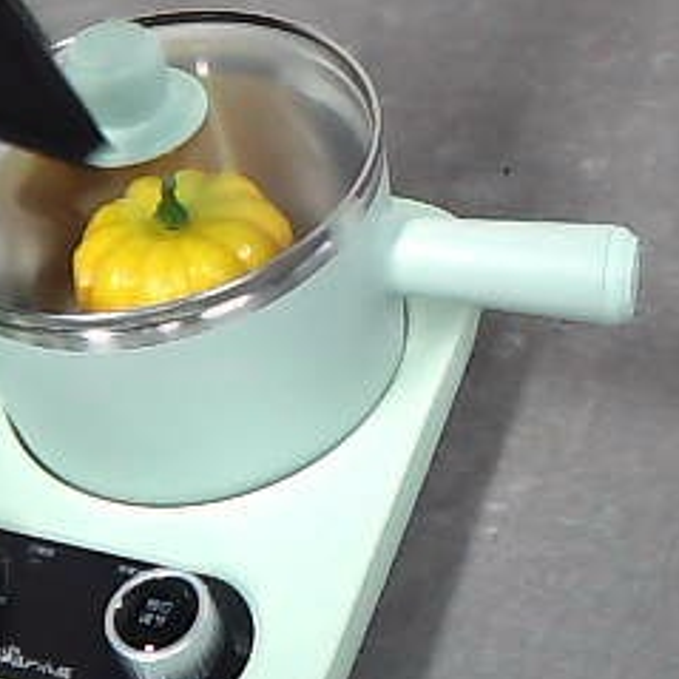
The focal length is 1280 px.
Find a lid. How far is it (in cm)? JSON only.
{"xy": [291, 123], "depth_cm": 44.6}
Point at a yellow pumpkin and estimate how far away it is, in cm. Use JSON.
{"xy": [183, 231], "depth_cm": 45.1}
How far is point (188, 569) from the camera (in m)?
0.418
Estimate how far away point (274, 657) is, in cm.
39.2
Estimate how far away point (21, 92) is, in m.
0.382
